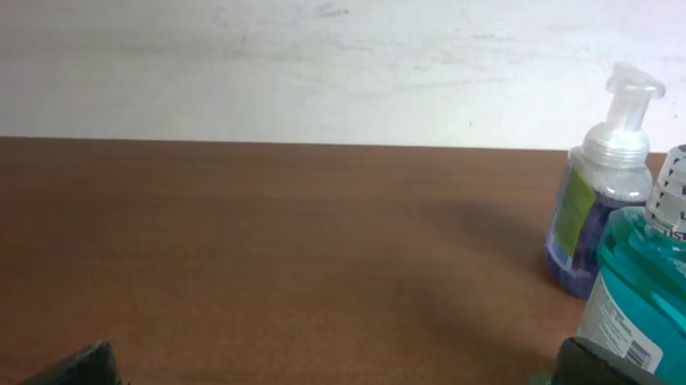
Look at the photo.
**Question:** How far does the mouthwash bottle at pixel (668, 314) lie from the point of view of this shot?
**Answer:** 20.3 cm

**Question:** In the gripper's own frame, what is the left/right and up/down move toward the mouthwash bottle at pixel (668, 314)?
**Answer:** Right by 14.6 cm; down by 6.2 cm

